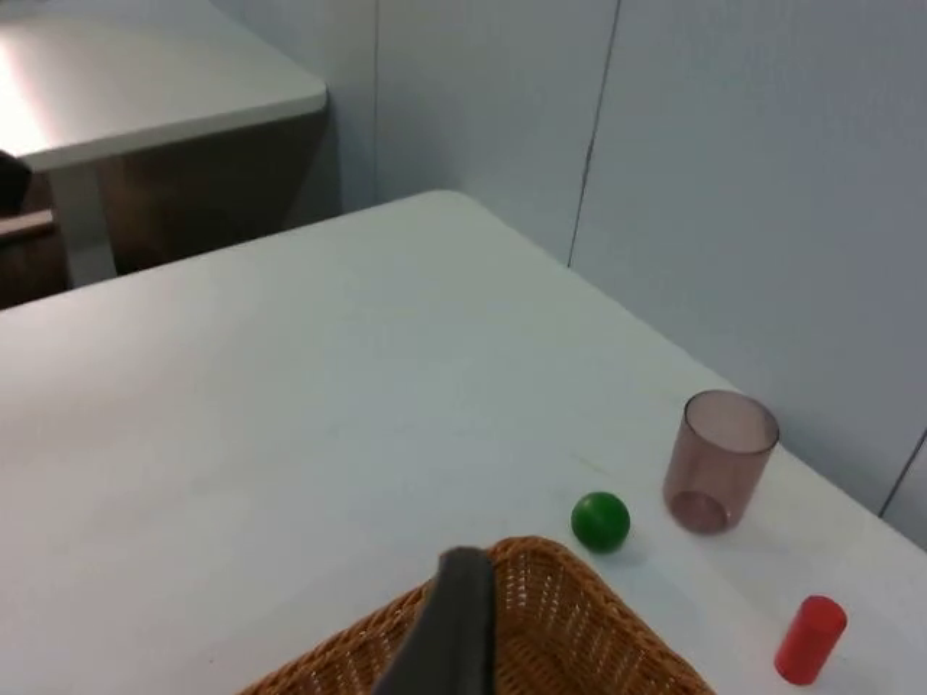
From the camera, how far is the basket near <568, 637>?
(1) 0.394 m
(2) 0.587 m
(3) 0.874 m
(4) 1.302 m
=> 2
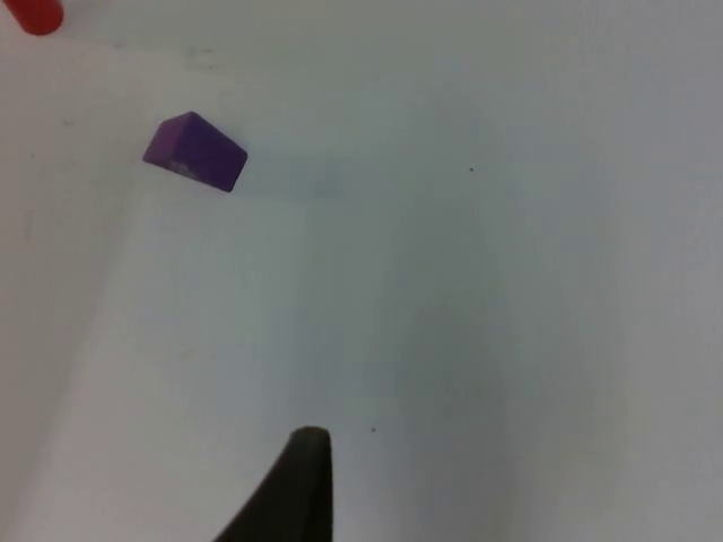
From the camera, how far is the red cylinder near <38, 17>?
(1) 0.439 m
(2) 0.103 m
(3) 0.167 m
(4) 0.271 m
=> 1
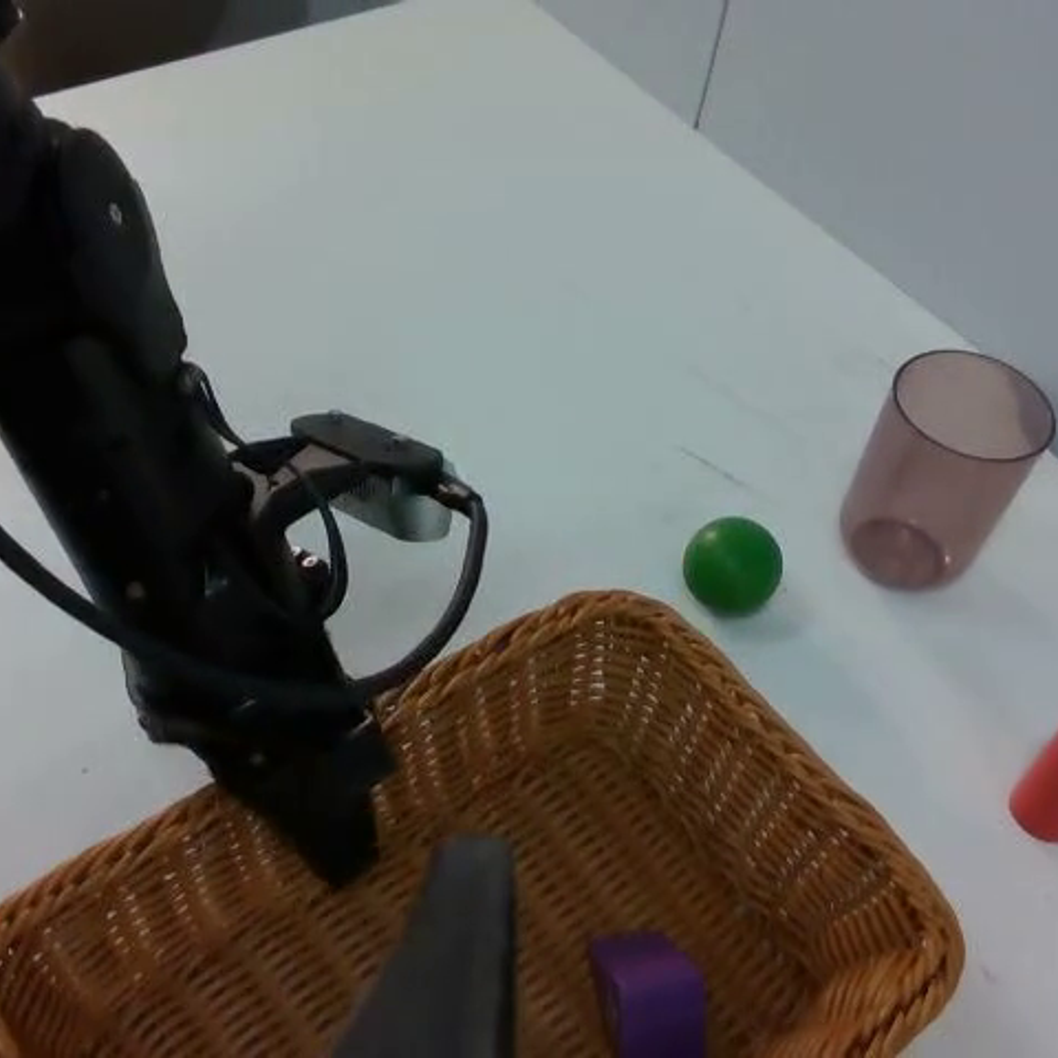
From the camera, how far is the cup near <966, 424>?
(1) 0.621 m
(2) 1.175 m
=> 1
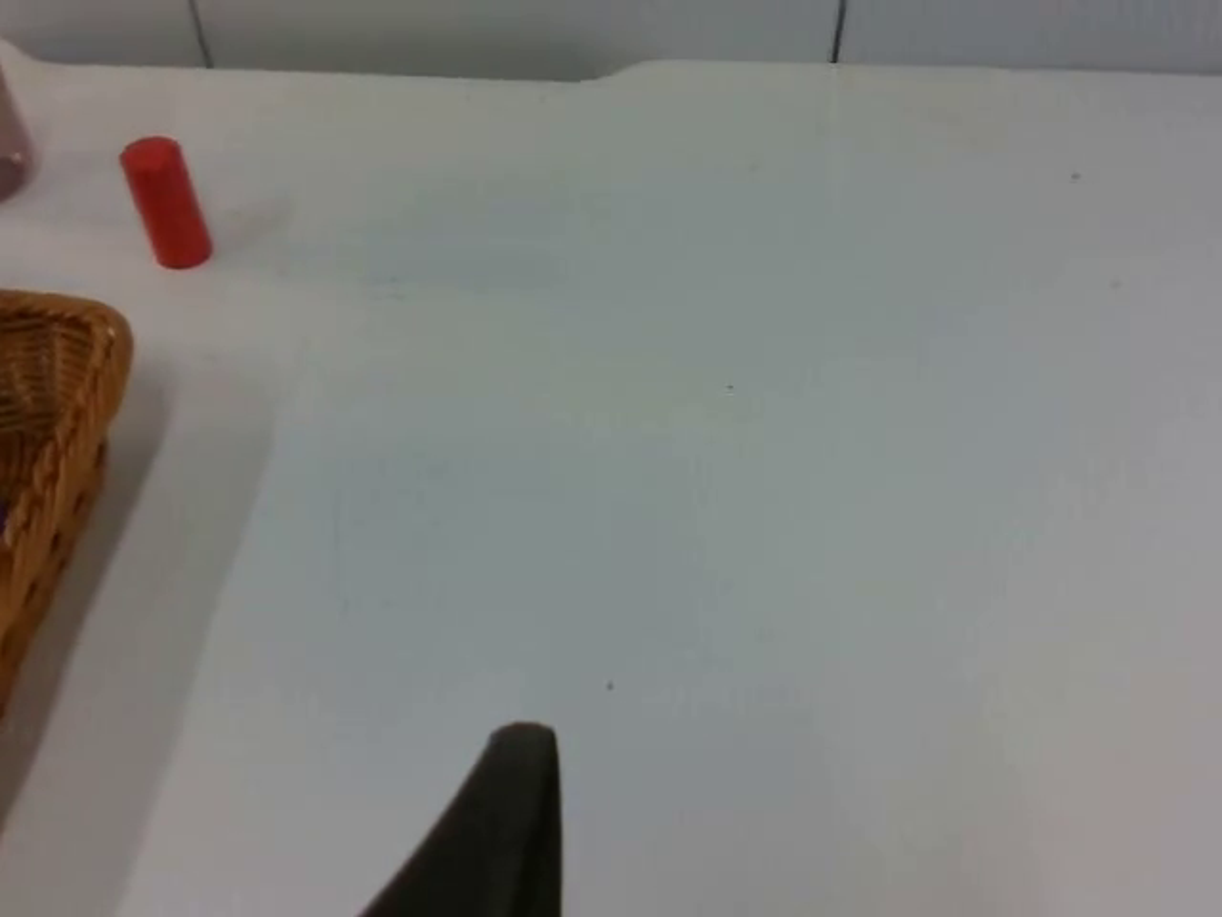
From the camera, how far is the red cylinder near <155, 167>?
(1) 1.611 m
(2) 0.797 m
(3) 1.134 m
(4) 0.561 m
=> 4
